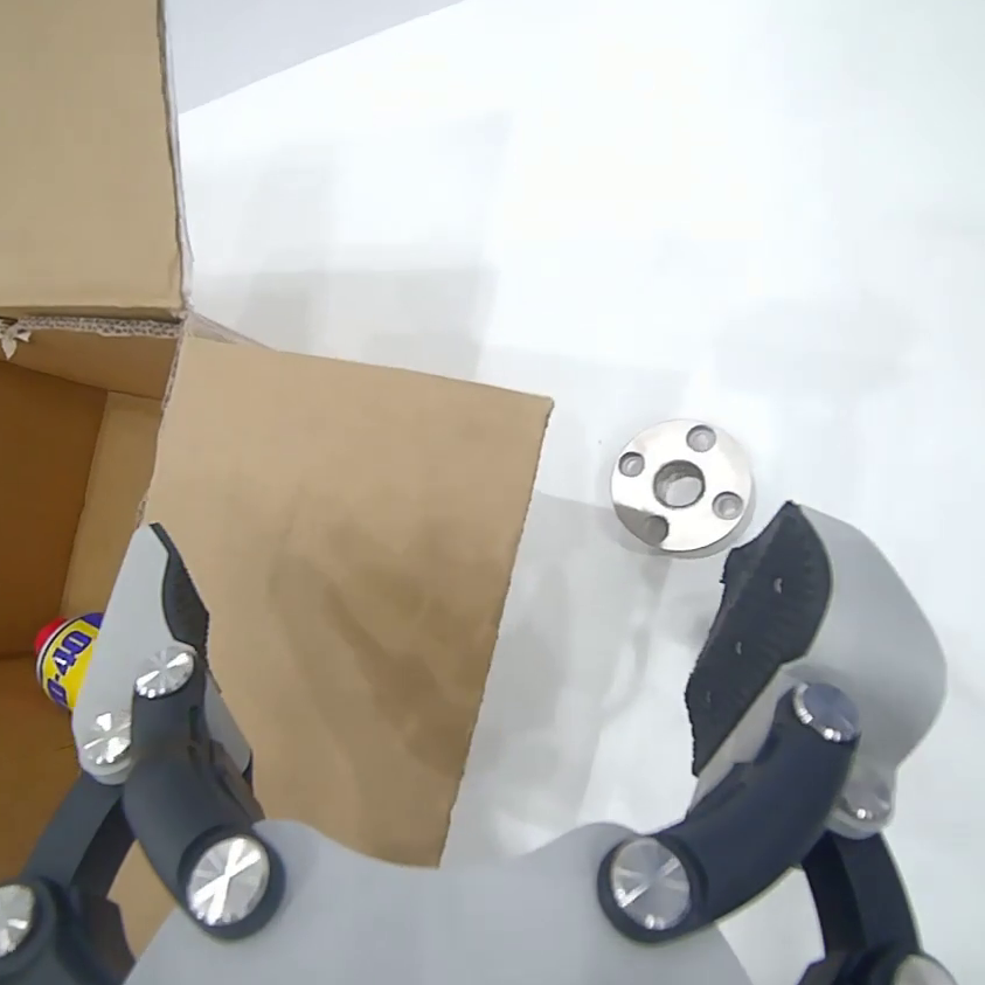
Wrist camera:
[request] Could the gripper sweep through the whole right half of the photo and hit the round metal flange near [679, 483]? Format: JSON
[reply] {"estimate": "yes"}
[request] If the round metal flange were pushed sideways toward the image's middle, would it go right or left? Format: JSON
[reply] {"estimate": "left"}
